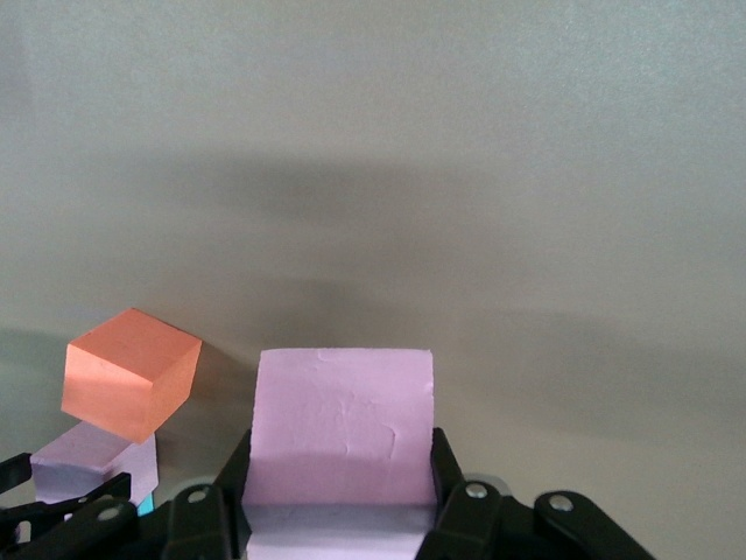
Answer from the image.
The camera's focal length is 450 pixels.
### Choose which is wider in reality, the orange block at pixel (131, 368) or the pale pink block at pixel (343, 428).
orange block

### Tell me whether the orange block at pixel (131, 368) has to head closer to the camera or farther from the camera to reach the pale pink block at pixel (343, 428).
closer

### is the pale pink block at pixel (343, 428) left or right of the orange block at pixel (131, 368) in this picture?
right

